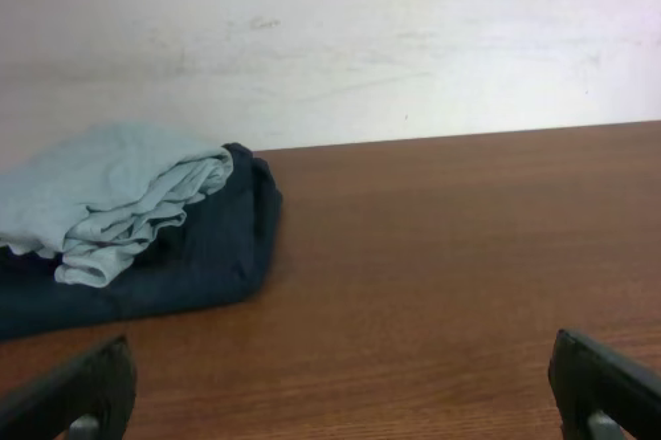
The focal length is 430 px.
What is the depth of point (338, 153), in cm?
60.1
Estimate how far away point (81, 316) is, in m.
0.320
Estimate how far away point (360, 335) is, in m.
0.317
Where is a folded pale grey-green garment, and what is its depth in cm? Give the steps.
Location: (93, 195)
Edges: (5, 247), (226, 152)
Span in the image = √((226 − 5)² + (247 − 152)²) = 241 px
True span ≈ 20.1 cm
Depth = focal length × true span ÷ span in the image = 430 × 20.1 ÷ 241 = 35.9 cm
